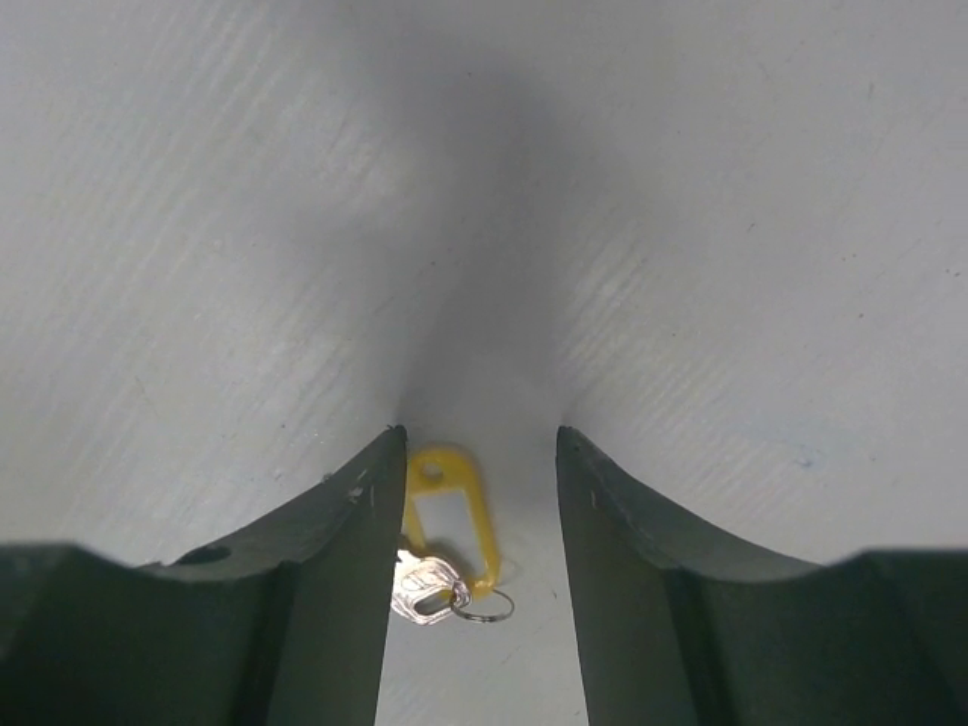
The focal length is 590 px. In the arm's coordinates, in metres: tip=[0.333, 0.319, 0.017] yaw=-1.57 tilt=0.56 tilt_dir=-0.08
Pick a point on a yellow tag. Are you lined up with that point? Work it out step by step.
Yellow tag: at (439, 469)
Spot straight below the gripper: (479, 434)
Error right in the image ~ -0.011 m
Error up in the image ~ -0.010 m
Image right, in the arm's axes = (cos(yaw), sin(yaw)) = (cos(-1.57), sin(-1.57)) = (0.001, -1.000)
Image up, in the arm's axes = (-sin(yaw), cos(yaw)) = (1.000, 0.001)
Move = error right * image right + error up * image up = -0.011 * (0.001, -1.000) + (-0.010) * (1.000, 0.001) = (-0.010, 0.011) m
New position = tip + move = (0.333, 0.319) + (-0.010, 0.011) = (0.323, 0.330) m
Length of the move = sqrt((-0.010)**2 + 0.011**2) = 0.015 m
Lined up (within 0.02 m)? 0.015 < 0.02, so yes
